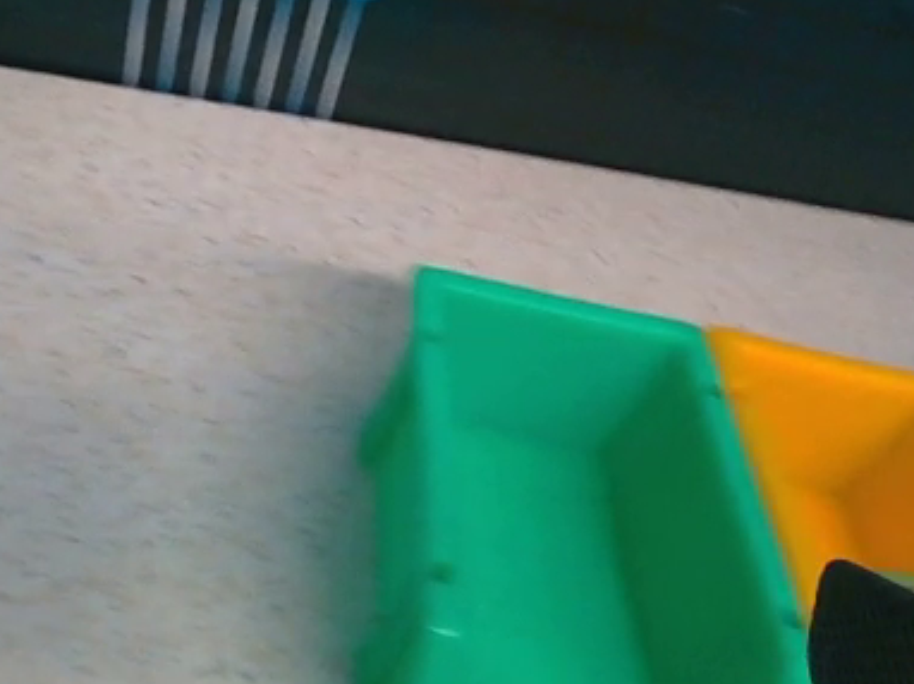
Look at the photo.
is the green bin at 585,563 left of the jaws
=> no
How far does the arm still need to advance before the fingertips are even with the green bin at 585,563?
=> about 0.208 metres
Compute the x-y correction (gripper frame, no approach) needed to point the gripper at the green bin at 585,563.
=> 0.085 metres to the right; 0.194 metres down
